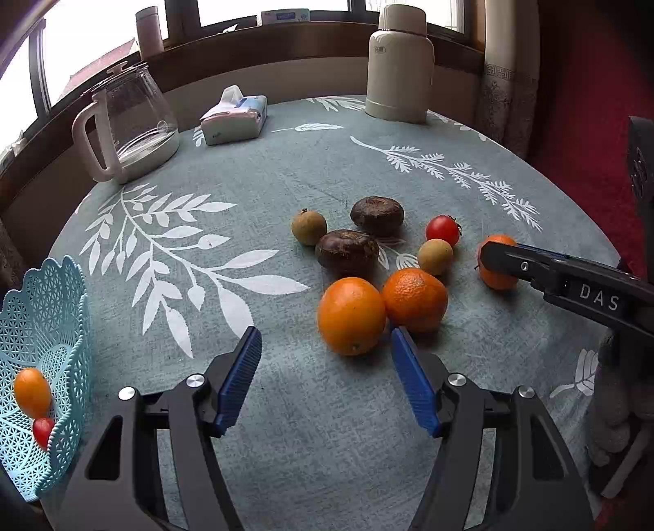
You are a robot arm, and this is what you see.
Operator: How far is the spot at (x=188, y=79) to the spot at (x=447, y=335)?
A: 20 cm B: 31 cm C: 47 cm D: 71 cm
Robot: D: 71 cm
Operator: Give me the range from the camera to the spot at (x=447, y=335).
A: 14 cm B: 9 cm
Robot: A: 14 cm
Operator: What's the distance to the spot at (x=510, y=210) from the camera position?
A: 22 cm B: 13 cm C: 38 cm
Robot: A: 22 cm
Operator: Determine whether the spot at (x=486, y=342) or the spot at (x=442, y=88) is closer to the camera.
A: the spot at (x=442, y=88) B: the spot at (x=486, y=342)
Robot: B: the spot at (x=486, y=342)
